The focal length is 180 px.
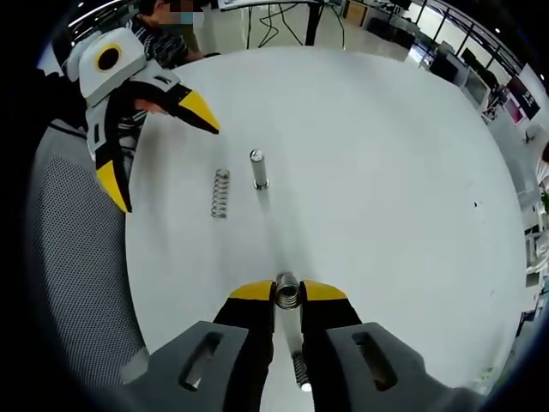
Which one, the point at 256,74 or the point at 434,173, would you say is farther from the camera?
the point at 256,74

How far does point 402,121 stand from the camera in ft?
0.815

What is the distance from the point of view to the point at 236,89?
25.5 centimetres

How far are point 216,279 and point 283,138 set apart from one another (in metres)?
0.179

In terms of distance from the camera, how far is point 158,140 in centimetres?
21.7

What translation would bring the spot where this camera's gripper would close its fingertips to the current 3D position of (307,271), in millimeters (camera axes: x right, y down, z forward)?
(21, 5, 39)

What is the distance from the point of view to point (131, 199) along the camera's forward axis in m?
0.183

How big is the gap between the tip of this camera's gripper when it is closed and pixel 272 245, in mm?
52

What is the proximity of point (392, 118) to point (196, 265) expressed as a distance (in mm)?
360

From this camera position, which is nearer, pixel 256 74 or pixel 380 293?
pixel 380 293

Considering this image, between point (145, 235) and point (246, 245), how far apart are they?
0.419ft

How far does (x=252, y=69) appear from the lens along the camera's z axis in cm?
28.2

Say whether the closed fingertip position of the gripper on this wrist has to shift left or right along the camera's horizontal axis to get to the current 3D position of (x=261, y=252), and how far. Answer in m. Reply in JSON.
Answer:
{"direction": "left", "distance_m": 0.023}

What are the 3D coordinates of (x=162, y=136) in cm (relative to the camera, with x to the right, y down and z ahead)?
(-18.1, -10.1, 22.0)

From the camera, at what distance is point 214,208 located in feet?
0.602

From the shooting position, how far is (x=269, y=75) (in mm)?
273

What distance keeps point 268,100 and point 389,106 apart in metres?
0.222

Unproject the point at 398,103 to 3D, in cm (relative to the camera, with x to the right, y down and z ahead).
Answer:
(23.5, -19.9, 26.9)

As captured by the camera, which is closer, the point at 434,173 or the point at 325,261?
the point at 325,261

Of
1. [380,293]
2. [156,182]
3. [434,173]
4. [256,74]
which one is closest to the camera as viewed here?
[380,293]

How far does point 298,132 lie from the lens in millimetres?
222

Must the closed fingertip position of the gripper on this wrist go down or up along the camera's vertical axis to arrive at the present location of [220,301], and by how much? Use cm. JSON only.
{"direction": "down", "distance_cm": 3.5}

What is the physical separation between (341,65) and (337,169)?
0.292m

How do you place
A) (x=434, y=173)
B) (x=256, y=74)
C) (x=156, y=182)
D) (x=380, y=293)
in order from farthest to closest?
(x=256, y=74), (x=434, y=173), (x=156, y=182), (x=380, y=293)

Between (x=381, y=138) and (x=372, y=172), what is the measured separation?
69 mm

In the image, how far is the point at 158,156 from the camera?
0.207 metres

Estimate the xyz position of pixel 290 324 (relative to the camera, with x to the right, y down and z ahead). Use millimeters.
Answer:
(9, 117, 145)
